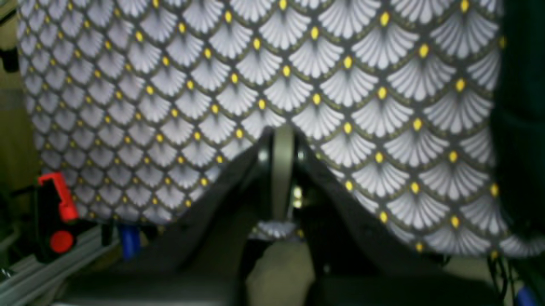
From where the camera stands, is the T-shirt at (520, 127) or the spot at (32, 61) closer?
The T-shirt at (520, 127) is in front.
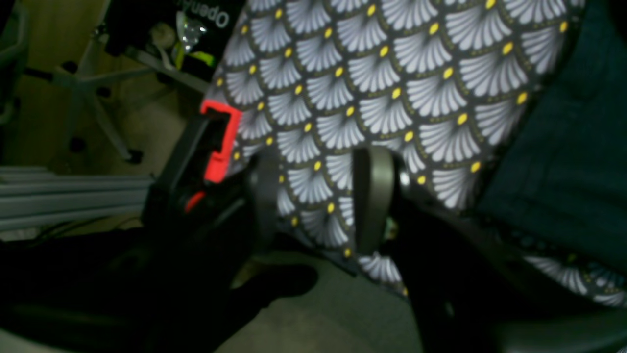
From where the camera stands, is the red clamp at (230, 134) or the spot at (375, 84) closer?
The spot at (375, 84) is in front.
